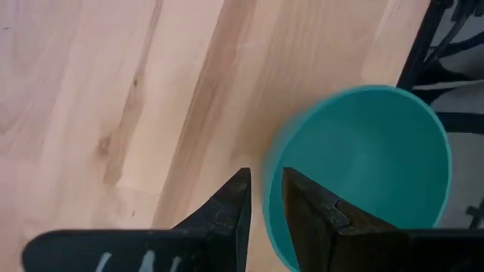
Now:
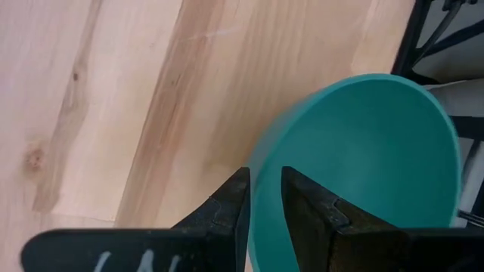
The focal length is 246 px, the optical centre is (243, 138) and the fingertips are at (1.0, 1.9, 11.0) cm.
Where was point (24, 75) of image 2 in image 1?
[100, 81]
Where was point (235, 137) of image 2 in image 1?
[256, 132]
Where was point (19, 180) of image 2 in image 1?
[94, 160]
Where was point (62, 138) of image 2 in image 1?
[125, 129]
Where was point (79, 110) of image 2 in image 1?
[137, 108]
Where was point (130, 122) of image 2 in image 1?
[174, 117]
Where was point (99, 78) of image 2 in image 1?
[152, 83]
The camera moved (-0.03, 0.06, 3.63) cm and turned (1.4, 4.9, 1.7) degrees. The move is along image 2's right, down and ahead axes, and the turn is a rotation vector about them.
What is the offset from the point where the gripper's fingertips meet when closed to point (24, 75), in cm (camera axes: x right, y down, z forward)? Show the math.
In image 1: (100, 81)
Lens distortion: small
With the camera's turn undone = (100, 81) rotated by (-1.4, -4.9, -1.7) degrees = (70, 89)
Shift in x = 70 - 24 = 46 px
Pixels from centre = 70 - 243 = -173 px
Depth = (focal length * move right - pixels from centre * move ahead) / shift = (246 * (-0.03) - (-173) * 3.63) / 46 = (-7.38 - (-627.99)) / 46 = 620.61 / 46 = 13.5 cm
Right of the camera ~ -12.2 cm
Down from the camera ~ -3.5 cm
From the fingertips = (right, down, depth) - fingertips = (-12.2, -3.5, 13.5) - (1.0, 1.9, 11.0) = (-13.2, -5.4, 2.5) cm
Between the fingers? no
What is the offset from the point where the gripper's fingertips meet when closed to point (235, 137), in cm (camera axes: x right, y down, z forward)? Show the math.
In image 1: (256, 132)
Lens distortion: small
With the camera's turn undone = (256, 132) rotated by (-1.4, -4.9, -1.7) degrees = (235, 138)
Shift in y = 138 - 137 = 1 px, too small to triangulate
Depth ~ 18.0 cm
Right of the camera = (x - centre x) * depth / focal length = (235 - 243) * 18.0 / 246 = -0.6 cm
Down from the camera = (y - centre y) * depth / focal length = (137 - 138) * 18.0 / 246 = -0.1 cm
From the fingertips = (right, down, depth) - fingertips = (-0.6, -0.1, 18.0) - (1.0, 1.9, 11.0) = (-1.6, -2.0, 7.0) cm
Between the fingers? no
